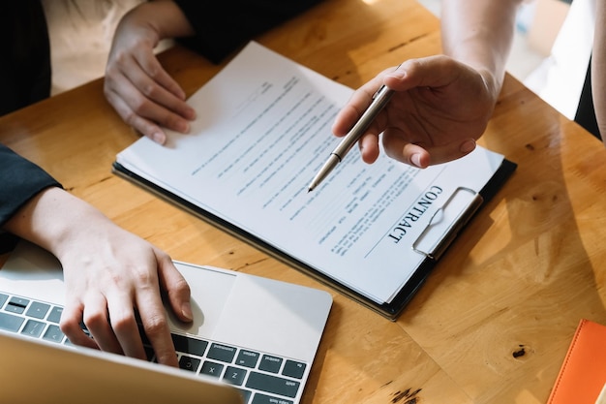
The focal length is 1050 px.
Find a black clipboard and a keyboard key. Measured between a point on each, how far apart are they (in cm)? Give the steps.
Black clipboard: pixel (318, 275), depth ≈ 90.7 cm
Keyboard key: pixel (273, 385), depth ≈ 83.3 cm
Gap across the image ≈ 8.9 cm
Depth gap = 90.7 − 83.3 = 7.4 cm
Distance = √(gap across the image² + depth gap²) = √(8.9² + 7.4²) = 11.6 cm
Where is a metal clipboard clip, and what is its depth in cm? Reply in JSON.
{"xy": [450, 225], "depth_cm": 92.6}
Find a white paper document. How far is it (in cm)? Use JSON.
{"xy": [279, 170], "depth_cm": 97.8}
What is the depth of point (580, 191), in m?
0.960
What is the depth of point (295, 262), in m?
0.918
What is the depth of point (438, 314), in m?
0.881
